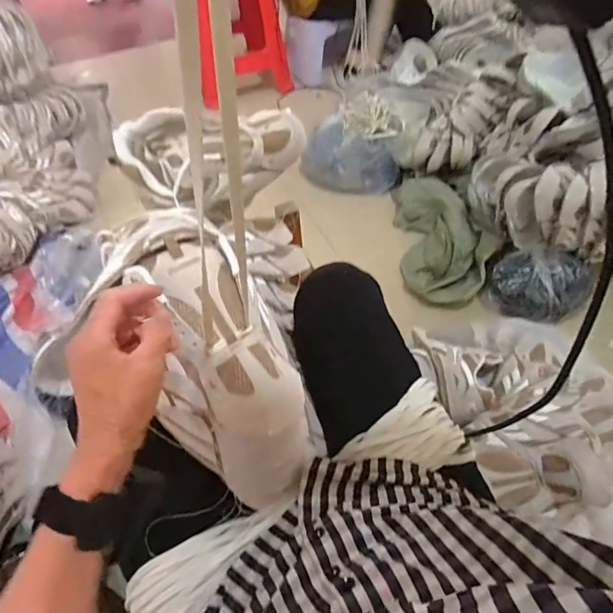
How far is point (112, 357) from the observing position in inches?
11.87

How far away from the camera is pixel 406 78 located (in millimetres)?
1869

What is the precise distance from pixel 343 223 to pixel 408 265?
10.01 inches

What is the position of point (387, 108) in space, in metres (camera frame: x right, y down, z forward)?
(0.264, -0.642, 1.365)

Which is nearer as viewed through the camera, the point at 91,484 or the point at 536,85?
the point at 91,484

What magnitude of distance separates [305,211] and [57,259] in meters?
0.76

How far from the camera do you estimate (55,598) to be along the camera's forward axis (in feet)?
0.85

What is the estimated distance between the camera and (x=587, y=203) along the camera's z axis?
914 millimetres

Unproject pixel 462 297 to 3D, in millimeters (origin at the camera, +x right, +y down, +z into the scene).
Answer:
(441, -25, 1168)

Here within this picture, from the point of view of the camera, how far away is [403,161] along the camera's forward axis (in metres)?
1.37

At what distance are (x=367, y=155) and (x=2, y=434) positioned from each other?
4.065 feet

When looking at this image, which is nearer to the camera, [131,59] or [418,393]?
[418,393]

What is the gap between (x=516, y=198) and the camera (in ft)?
3.27

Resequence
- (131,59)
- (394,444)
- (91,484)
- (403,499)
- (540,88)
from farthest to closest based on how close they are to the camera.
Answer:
(131,59) > (540,88) > (394,444) > (403,499) > (91,484)

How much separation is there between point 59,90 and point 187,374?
1763 mm

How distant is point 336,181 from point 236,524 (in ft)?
3.90

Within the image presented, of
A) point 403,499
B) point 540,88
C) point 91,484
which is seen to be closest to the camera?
point 91,484

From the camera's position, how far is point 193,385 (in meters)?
0.41

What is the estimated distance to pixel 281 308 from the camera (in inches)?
24.82

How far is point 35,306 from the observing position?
1.19 metres

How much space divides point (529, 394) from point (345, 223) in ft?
2.55

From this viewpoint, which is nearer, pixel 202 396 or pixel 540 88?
pixel 202 396

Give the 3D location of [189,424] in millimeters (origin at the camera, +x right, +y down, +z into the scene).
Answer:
(-123, 125, 442)
